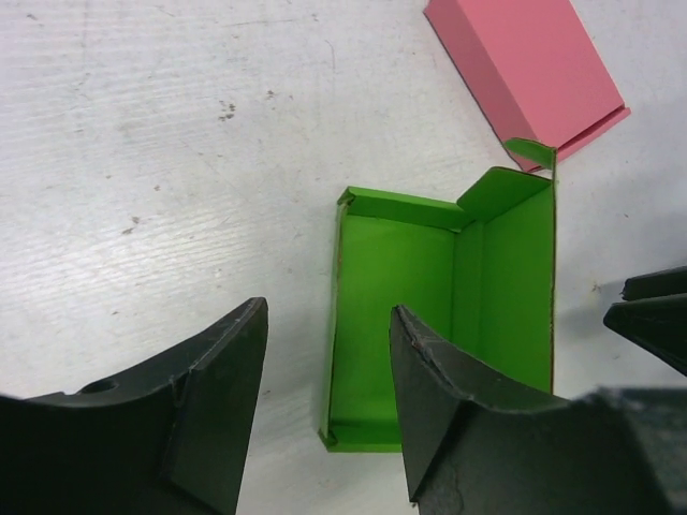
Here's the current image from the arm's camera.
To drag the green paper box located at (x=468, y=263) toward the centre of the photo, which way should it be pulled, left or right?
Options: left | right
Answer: left
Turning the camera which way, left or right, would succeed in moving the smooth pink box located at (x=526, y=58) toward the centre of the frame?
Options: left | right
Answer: right
